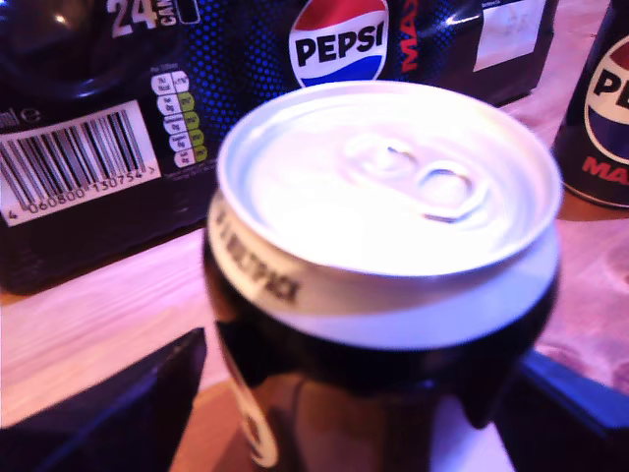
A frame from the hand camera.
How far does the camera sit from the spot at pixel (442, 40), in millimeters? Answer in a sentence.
The distance between the lens and the spot at pixel (442, 40) is 256 mm.
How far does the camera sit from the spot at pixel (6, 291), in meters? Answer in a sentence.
Looking through the camera, the spot at pixel (6, 291) is about 0.203 m away.
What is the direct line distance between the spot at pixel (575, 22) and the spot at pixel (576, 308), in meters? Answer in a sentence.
The estimated distance from the spot at pixel (576, 308) to the spot at pixel (575, 22) is 0.407 m.
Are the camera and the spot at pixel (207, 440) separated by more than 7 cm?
Yes.
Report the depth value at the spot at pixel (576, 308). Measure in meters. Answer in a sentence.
Along the camera's viewing axis, the spot at pixel (576, 308) is 0.195 m out.
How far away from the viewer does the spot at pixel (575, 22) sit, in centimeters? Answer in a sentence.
From the viewpoint of this photo, the spot at pixel (575, 22) is 46.8 cm away.
